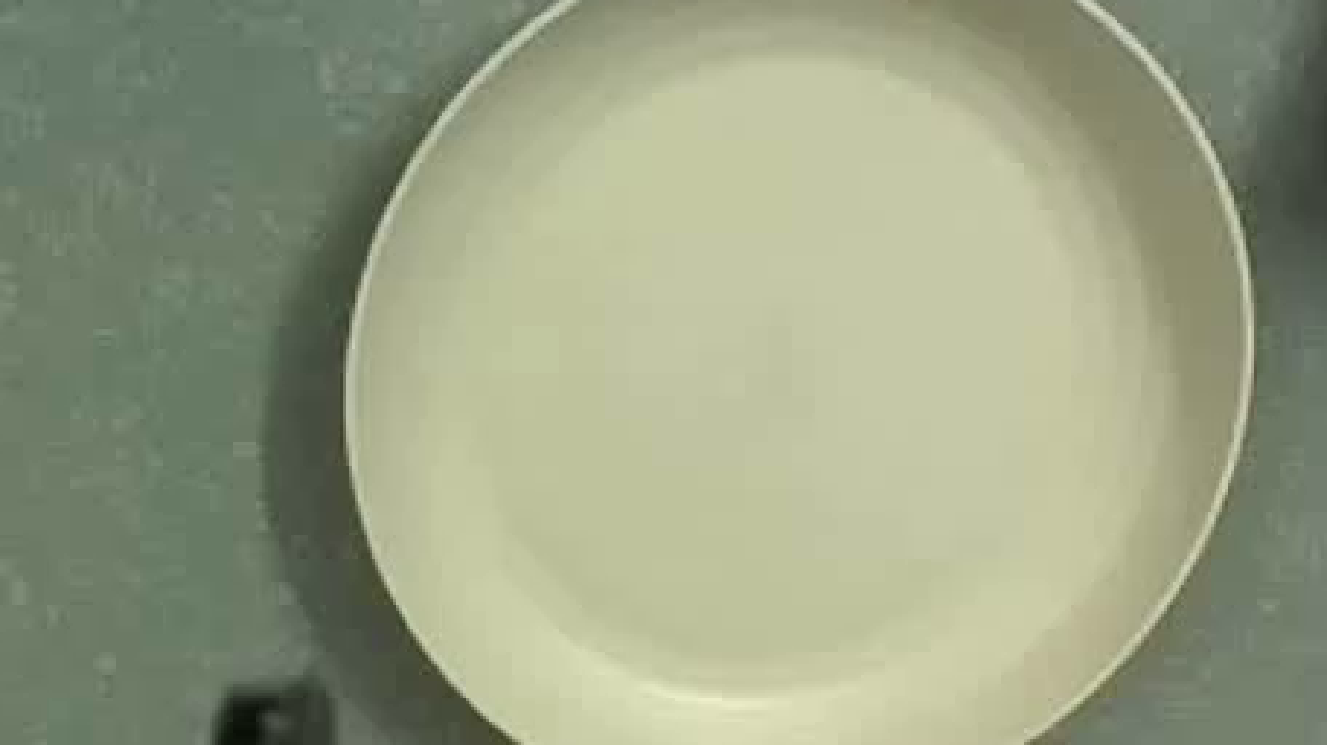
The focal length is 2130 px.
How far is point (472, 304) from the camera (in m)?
0.593
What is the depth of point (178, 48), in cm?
57.5
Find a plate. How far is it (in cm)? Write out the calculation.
Position in the image: (807, 309)
Edges: (347, 368), (1249, 368)
Apparent size = 1249 - 347 = 902 px
True size: about 25.2 cm
Depth = focal length * true size / apparent size = 2130 * 25.2 / 902 = 59.5 cm
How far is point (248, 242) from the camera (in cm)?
59.2
